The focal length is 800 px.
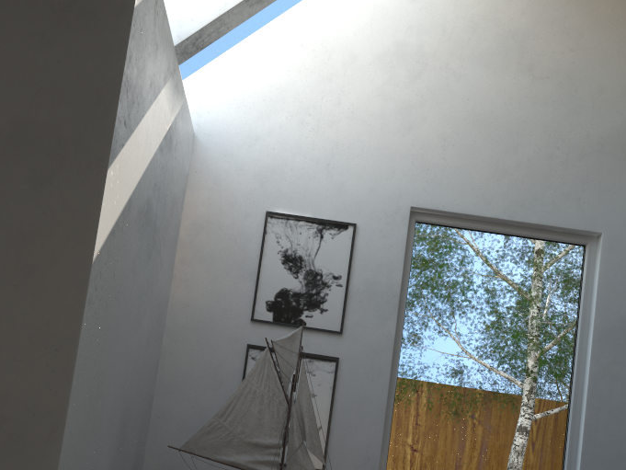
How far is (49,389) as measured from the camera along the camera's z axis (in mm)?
2227

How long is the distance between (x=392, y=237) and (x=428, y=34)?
1122 millimetres

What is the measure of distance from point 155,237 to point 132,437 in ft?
2.94

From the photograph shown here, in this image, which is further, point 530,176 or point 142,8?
point 530,176

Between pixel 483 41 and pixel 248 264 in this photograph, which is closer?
pixel 248 264

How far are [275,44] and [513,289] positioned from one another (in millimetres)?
1796

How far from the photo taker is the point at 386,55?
447 cm

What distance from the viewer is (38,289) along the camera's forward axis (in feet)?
7.51

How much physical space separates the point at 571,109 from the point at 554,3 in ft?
1.94

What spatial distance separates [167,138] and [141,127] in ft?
2.01

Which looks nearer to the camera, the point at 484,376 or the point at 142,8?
the point at 142,8

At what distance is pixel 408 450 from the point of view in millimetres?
4100

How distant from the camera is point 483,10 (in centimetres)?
456

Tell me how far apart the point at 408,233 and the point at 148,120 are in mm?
1798

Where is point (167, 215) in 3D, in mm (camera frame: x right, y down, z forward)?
(-670, -90, 3707)

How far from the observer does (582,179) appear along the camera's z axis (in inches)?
172

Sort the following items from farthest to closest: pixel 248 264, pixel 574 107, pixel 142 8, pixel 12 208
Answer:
pixel 574 107, pixel 248 264, pixel 142 8, pixel 12 208

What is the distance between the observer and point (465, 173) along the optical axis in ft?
14.3

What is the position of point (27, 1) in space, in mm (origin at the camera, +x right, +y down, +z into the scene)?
(-870, -715, 2486)

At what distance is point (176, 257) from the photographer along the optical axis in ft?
13.6

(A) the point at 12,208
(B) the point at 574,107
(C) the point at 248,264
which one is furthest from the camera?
(B) the point at 574,107

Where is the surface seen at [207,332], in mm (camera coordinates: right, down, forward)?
(-546, 499, 4074)

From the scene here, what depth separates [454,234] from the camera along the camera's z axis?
437 centimetres
